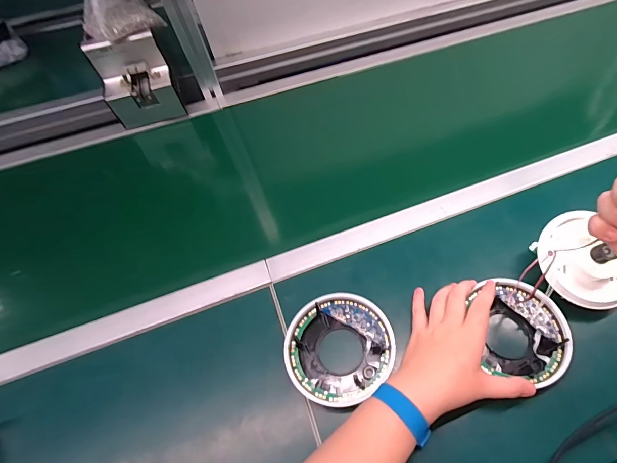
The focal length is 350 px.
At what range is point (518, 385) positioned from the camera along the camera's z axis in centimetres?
35.4

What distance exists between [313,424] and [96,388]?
0.302 metres

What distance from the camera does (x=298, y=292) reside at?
506 mm

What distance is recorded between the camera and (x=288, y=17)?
2.966ft

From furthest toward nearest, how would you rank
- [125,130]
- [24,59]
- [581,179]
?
[24,59]
[125,130]
[581,179]

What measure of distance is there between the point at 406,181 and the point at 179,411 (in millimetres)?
1713

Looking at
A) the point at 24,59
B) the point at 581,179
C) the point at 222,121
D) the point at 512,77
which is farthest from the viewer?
the point at 512,77

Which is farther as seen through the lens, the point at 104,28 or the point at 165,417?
the point at 104,28

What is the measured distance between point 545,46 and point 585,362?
5.822 ft

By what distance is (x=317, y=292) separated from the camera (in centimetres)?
50.7

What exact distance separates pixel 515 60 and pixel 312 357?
1.949 meters

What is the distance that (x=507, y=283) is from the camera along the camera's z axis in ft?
1.376

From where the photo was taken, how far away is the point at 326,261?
0.517 metres

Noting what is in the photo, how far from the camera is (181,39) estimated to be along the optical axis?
0.673 m

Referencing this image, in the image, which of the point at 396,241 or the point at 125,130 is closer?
the point at 396,241

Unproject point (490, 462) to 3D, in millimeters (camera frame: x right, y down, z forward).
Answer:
(193, 244, 347)

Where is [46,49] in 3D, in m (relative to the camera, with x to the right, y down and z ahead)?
(-0.684, -0.483, 1.010)

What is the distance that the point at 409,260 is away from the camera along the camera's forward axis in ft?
1.666

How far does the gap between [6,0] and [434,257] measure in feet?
4.367

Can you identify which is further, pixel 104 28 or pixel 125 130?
pixel 125 130

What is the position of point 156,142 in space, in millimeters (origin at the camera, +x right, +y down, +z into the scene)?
(-316, -189, 782)

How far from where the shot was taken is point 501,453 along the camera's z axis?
35.0cm

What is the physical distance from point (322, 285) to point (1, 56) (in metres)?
0.989
